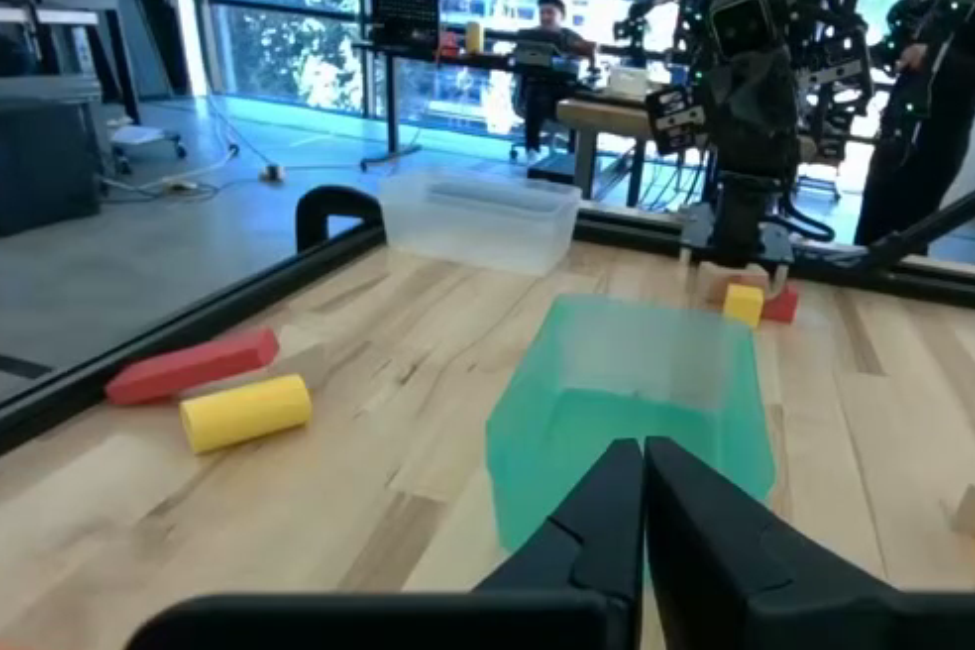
[INFO] L/R of the yellow cylinder at (228, 417) w.r.t. gripper: left
[INFO] the yellow cylinder at (228, 417) forward offset from the jaw tips along the gripper's axis: 21cm
